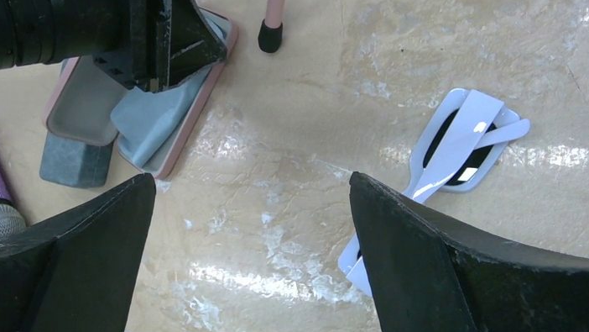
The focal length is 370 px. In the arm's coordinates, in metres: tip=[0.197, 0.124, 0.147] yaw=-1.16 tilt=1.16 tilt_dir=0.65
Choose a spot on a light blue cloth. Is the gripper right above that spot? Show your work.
Light blue cloth: pixel (148, 113)
Where the gripper would land: (340, 221)
Error right in the image ≈ -0.163 m
Error up in the image ≈ 0.101 m
Image right, in the arm's axes = (cos(yaw), sin(yaw)) = (cos(-1.16), sin(-1.16)) = (0.399, -0.917)
Image up, in the arm's axes = (-sin(yaw), cos(yaw)) = (0.917, 0.399)
Move = error right × image right + error up × image up = -0.163 × (0.399, -0.917) + 0.101 × (0.917, 0.399) = (0.028, 0.190) m
Goal = tip + move = (0.197, 0.124) + (0.028, 0.190) = (0.225, 0.314) m
Distance to move = √(0.028² + 0.190²) = 0.192 m
Lined up (within 0.02 m)? 0.192 ≥ 0.02, so no
